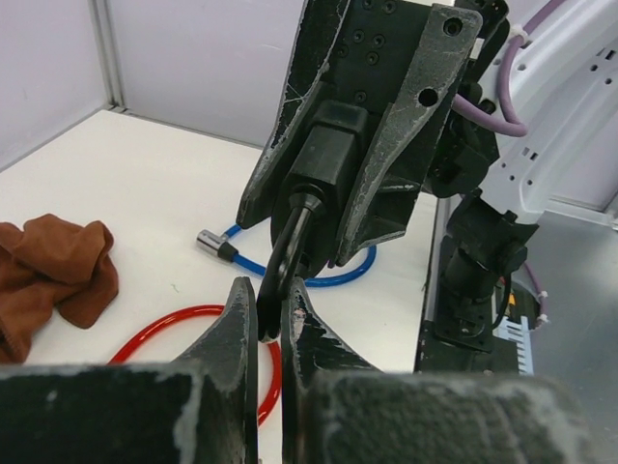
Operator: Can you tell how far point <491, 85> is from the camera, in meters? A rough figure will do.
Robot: 0.32
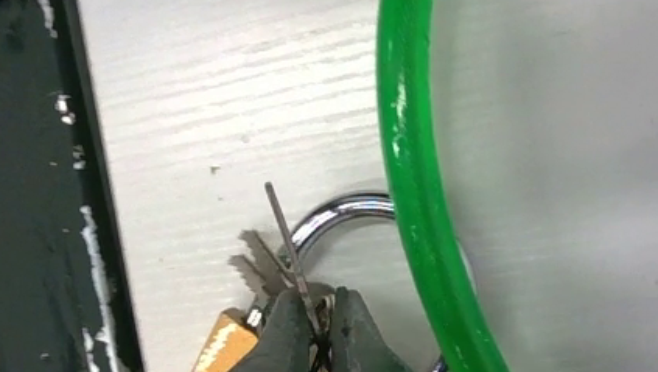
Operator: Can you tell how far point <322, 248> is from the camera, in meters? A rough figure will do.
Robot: 0.18
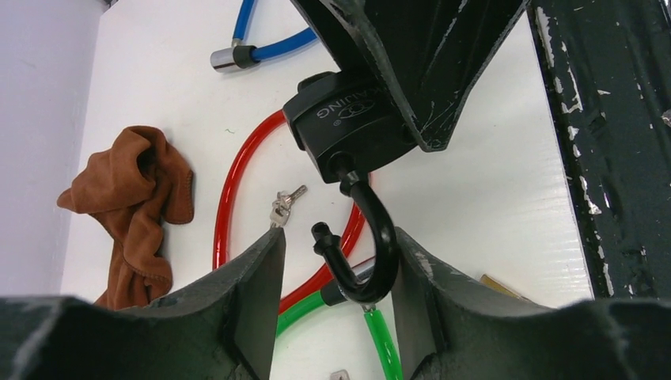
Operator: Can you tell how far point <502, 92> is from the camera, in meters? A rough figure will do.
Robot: 0.24
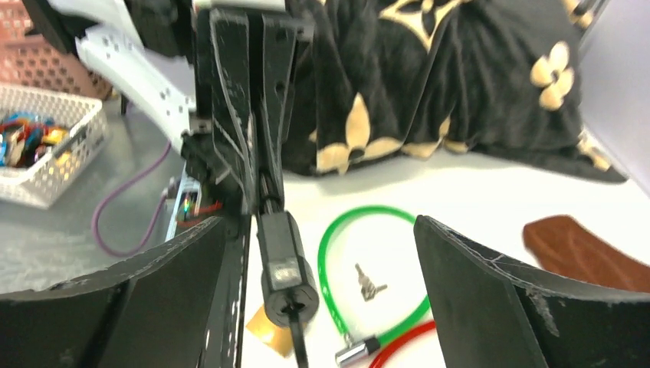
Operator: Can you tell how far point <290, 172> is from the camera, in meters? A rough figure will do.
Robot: 0.62
